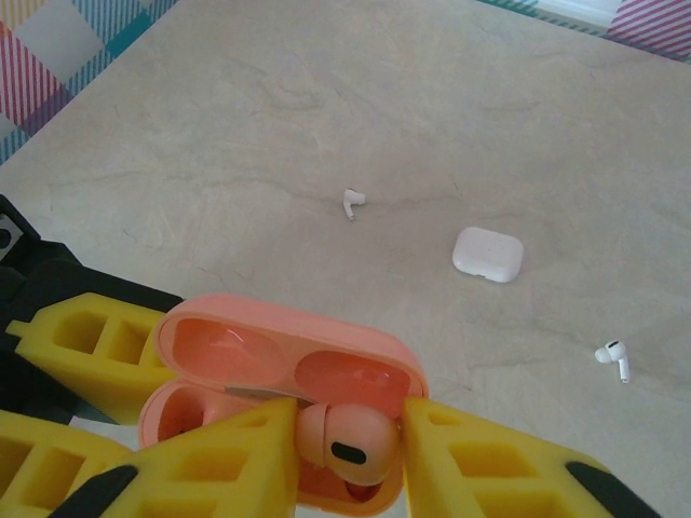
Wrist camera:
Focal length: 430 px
Query: After turning this image 90 degrees to the right, is the shut white case at pixel (488, 254) in the top or bottom half?
A) top
B) bottom
Result: B) bottom
Query: To tow the shut white case at pixel (488, 254) further from the centre of the photo, which side of it should the rope be tied to, left or right?
A) left
B) right
Result: B) right
